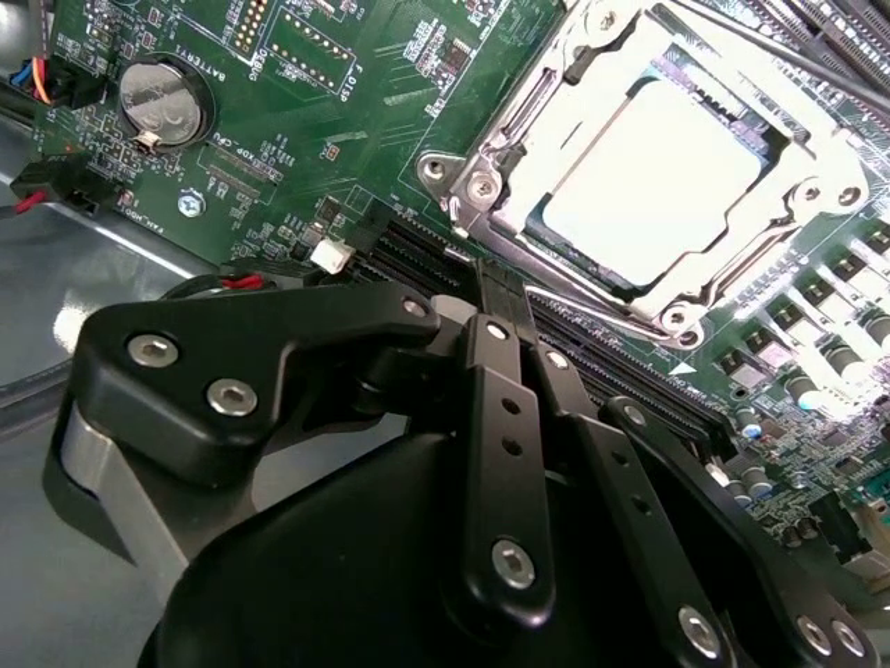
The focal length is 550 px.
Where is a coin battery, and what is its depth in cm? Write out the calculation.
Position in the image: (166, 102)
Edges: (124, 115), (208, 88)
Size in the image = sqrt((208 - 124)^2 + (115 - 88)^2) = 88 px
True size ≈ 2.3 cm
Distance from the camera = focal length * true size / size in the image = 550 * 2.3 / 88 = 14.4 cm
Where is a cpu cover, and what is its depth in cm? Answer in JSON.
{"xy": [480, 181], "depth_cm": 14.2}
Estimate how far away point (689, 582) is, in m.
0.075
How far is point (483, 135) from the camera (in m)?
0.138
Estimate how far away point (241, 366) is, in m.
0.079
